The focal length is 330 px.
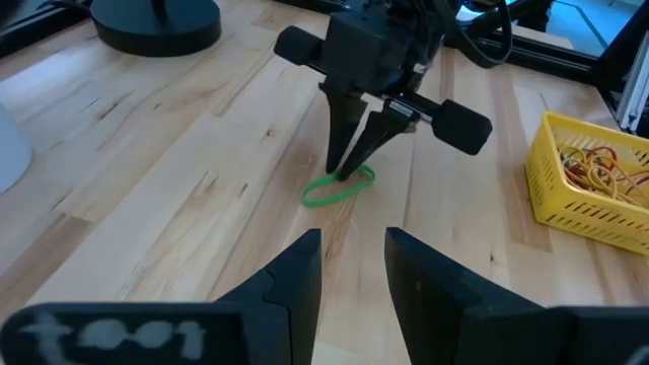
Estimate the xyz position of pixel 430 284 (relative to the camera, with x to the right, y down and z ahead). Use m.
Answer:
(0.023, 0.021, 0.072)

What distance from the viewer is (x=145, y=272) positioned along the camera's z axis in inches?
8.80

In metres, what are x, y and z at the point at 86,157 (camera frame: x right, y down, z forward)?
(-0.207, -0.025, 0.280)

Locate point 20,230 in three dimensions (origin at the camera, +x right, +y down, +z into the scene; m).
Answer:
(-0.216, 0.031, 0.229)

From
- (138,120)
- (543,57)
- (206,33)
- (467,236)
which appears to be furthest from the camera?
(543,57)

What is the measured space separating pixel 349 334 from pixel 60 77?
15.26 inches

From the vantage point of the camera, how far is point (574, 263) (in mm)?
281

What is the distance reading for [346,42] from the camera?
8.34 inches

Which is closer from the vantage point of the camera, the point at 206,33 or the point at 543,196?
the point at 543,196

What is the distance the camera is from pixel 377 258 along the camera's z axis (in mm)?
258

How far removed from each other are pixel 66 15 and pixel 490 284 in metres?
0.547

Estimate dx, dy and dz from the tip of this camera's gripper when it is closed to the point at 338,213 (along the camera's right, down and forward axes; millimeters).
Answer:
(0, 4, 171)

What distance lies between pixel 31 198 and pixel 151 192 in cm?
8.4

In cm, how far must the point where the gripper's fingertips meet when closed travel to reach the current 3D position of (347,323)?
13.4

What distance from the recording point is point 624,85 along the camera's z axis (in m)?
0.484

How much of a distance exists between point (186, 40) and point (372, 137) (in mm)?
282

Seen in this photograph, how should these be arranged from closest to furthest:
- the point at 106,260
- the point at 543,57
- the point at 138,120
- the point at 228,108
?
the point at 106,260 → the point at 138,120 → the point at 228,108 → the point at 543,57

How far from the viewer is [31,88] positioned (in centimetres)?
32.6

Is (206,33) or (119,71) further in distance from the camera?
(206,33)

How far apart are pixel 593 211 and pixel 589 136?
10.5 cm

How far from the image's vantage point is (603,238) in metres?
0.291

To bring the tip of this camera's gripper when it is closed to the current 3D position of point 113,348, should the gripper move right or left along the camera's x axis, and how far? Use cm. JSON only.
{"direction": "left", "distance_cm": 3.4}

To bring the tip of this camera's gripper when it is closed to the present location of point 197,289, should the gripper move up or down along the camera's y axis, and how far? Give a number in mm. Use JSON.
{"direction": "down", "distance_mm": 51}

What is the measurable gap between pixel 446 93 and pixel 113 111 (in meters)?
0.392

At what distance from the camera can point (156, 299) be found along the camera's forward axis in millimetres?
213

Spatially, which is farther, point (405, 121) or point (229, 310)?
point (405, 121)

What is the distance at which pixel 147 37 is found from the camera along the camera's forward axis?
381 millimetres
